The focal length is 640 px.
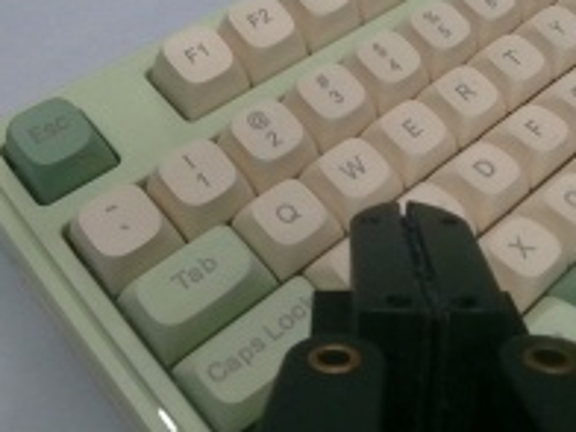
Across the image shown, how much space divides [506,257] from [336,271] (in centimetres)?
3.6

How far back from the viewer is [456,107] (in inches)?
6.01

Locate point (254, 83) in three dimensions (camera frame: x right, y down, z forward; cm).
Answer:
(-0.8, -3.3, 16.2)

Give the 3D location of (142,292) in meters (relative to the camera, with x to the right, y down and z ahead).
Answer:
(-0.028, 0.015, 0.125)

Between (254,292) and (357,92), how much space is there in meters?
0.06

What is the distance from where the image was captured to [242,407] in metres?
0.12

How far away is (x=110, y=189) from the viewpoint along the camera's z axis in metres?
0.14

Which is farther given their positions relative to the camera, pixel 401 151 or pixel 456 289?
pixel 401 151

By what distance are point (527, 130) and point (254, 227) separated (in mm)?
70

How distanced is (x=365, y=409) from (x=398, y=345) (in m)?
0.01

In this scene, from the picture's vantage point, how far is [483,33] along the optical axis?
0.552ft

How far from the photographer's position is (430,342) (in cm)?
7.5

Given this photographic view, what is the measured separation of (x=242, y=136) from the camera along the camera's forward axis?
0.14m

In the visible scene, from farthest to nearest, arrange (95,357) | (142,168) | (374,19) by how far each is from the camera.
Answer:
(374,19), (142,168), (95,357)

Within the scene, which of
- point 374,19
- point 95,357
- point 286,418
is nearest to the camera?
point 286,418

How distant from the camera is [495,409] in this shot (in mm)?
68

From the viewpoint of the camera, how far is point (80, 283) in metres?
0.13

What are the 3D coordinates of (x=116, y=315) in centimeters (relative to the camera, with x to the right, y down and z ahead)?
(-3.4, 2.0, 12.8)

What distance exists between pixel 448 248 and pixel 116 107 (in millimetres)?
100

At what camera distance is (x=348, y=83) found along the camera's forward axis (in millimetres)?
152

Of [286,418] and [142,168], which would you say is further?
[142,168]

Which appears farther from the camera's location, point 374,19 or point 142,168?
point 374,19
